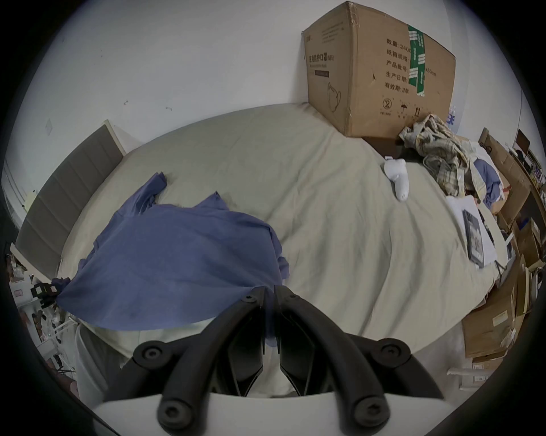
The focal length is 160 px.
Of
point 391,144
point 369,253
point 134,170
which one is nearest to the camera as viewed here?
point 369,253

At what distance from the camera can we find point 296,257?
0.242 metres

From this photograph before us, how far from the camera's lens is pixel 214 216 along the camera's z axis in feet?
0.922

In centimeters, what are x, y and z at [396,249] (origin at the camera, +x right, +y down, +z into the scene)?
(21.0, 5.4, 22.1)

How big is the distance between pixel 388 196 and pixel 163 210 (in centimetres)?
51.5

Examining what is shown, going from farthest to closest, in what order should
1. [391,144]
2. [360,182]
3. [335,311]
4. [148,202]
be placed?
[391,144] → [148,202] → [360,182] → [335,311]

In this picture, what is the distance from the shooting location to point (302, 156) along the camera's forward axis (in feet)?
1.351

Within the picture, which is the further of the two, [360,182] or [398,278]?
[360,182]

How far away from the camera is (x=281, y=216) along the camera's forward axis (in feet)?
0.963

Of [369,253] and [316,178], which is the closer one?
[369,253]

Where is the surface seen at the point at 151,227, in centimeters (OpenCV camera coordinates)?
(-27.5, 2.1, 29.9)

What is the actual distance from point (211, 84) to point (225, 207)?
3.110 ft

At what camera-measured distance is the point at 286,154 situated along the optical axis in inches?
16.82

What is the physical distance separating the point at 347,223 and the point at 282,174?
18.9cm

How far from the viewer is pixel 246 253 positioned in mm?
229

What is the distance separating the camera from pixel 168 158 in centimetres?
55.3

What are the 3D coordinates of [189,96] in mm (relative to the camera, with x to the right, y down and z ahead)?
(-537, -790, 753)

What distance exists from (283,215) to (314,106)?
0.802 m

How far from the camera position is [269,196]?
0.330 metres

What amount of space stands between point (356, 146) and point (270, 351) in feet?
1.800

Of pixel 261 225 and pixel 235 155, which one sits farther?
pixel 235 155

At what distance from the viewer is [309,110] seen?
710 millimetres

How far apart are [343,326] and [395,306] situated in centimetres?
8.7
